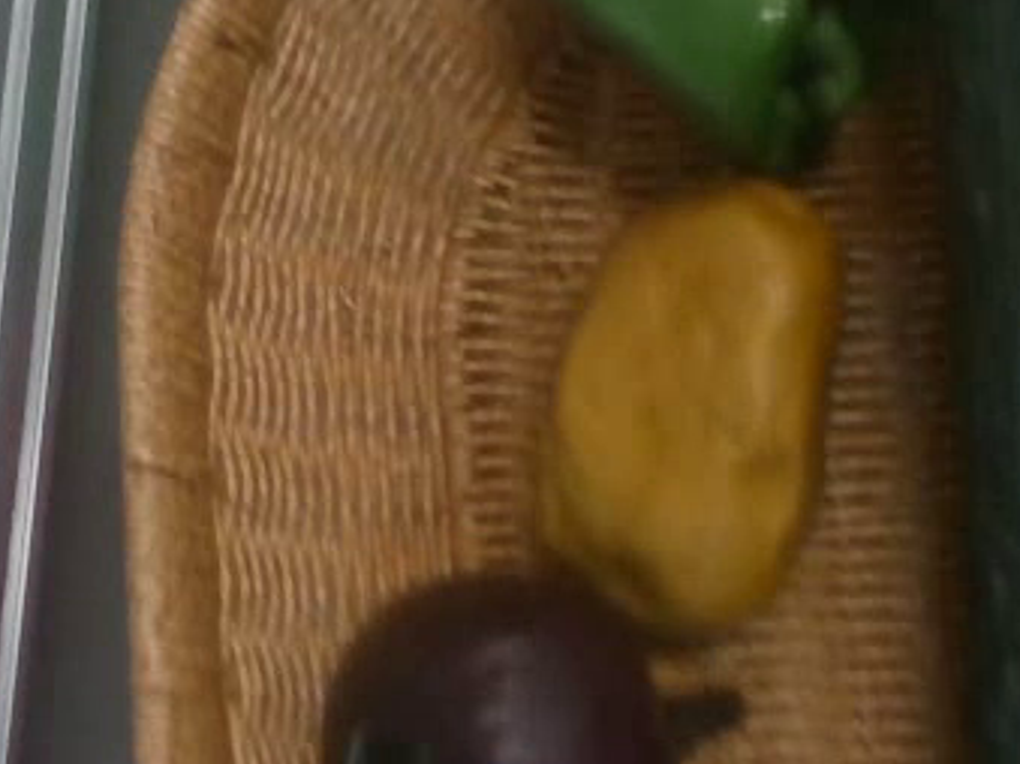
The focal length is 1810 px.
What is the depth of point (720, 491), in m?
0.345
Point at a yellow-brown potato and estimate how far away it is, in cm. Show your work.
Position in the image: (684, 437)
Edge pixels: (663, 629), (711, 193)
Size in pixels = √((711 − 663)² + (629 − 193)²) = 439 px
Physical size ≈ 8.7 cm
Depth = focal length × physical size / size in pixels = 1810 × 8.7 / 439 = 35.9 cm
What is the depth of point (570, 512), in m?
0.357
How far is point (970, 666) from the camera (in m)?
0.341
